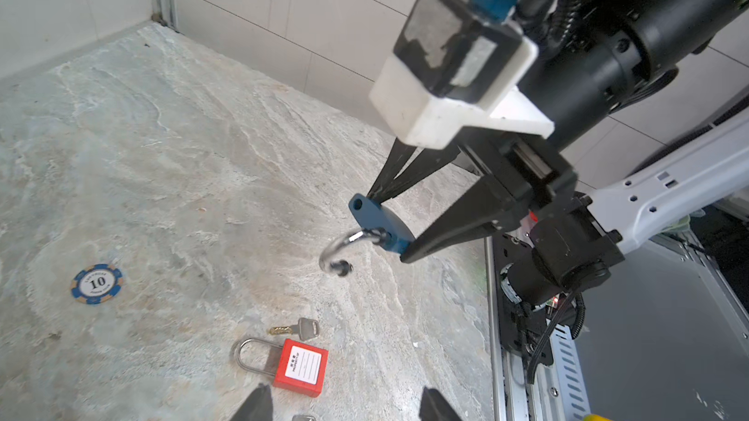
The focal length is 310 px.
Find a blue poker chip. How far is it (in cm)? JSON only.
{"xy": [97, 283], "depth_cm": 30.1}
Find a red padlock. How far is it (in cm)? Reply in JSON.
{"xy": [303, 360], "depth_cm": 30.0}
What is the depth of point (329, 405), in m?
0.303
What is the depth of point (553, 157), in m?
0.150
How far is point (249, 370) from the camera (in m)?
0.294
